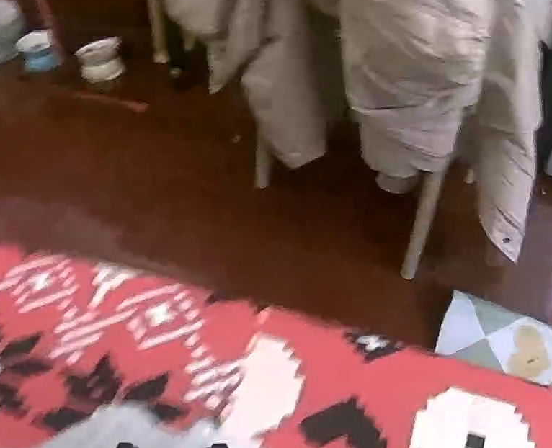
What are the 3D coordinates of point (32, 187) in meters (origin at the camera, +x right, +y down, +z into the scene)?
(-0.558, -0.100, 1.158)

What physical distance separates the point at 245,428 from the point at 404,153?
606mm

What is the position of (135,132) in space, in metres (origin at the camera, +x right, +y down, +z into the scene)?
(-0.341, -0.236, 1.292)

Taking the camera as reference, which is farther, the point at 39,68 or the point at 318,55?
the point at 39,68

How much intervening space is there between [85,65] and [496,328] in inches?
50.16

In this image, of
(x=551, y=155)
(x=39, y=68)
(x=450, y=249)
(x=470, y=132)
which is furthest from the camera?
(x=39, y=68)

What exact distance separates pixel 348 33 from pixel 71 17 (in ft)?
3.759

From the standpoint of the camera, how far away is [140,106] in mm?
1373

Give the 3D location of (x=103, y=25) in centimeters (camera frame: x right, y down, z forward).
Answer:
(-48.4, -61.6, 147.9)

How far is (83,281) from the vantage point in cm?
30.3

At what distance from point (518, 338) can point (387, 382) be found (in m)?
0.705

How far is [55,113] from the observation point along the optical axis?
1.380 metres

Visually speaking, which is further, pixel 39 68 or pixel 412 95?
pixel 39 68

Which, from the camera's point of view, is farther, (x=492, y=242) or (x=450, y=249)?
(x=450, y=249)

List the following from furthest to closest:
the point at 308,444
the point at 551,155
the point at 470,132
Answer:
1. the point at 551,155
2. the point at 470,132
3. the point at 308,444

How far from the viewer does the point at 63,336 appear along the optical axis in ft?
0.905

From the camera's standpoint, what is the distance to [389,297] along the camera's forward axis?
93.7 centimetres

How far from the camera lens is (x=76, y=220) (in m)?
1.076

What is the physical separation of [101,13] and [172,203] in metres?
0.745

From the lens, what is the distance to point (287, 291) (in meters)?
0.944

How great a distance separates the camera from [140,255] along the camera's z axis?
1005 millimetres

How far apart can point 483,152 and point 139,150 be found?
2.612ft

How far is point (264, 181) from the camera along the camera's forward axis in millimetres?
1119
